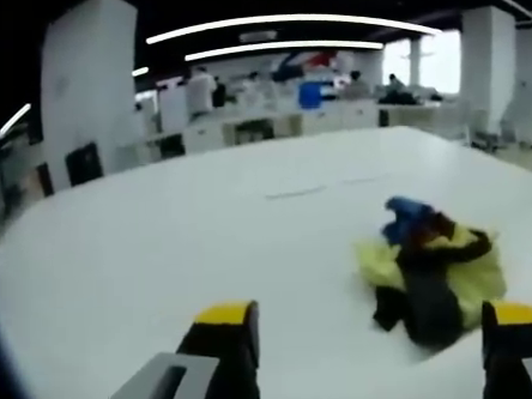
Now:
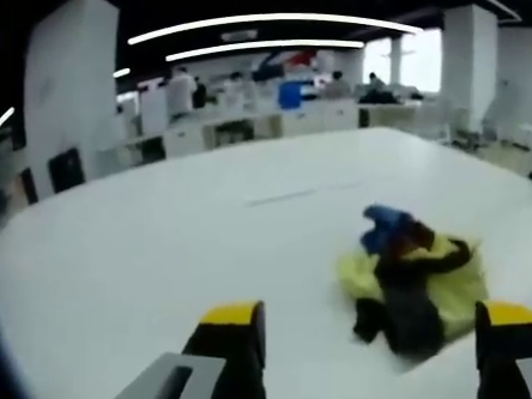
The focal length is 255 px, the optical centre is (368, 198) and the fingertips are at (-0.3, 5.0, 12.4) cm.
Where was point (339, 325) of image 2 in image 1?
[358, 313]
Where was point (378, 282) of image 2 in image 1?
[399, 270]
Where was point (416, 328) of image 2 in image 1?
[435, 317]
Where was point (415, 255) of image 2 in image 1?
[436, 244]
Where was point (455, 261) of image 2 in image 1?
[475, 251]
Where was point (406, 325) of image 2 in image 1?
[426, 312]
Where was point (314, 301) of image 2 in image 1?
[331, 291]
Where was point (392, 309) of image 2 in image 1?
[413, 296]
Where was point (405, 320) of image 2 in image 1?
[425, 307]
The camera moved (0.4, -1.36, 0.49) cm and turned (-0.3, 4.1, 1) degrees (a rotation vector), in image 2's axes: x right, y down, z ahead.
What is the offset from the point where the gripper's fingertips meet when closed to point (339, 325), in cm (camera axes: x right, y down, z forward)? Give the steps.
Match in image 1: (358, 313)
Lens distortion: too large to triangulate
Depth by eye ≈ 24.8 cm
Right of the camera ≈ -3.0 cm
Down from the camera ≈ 13.6 cm
Offset = (right, down, depth) - fingertips = (-3.0, 13.6, 24.8) - (-0.3, 5.0, 12.4) = (-2.7, 8.6, 12.4) cm
Would the fingertips close on that exact spot? no
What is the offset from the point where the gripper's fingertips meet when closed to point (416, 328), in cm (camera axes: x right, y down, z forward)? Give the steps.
Match in image 1: (435, 317)
Lens distortion: too large to triangulate
Depth by eye ≈ 20.7 cm
Right of the camera ≈ 4.4 cm
Down from the camera ≈ 11.9 cm
Offset = (right, down, depth) - fingertips = (4.4, 11.9, 20.7) - (-0.3, 5.0, 12.4) = (4.7, 6.9, 8.3) cm
Would the fingertips close on that exact spot? no
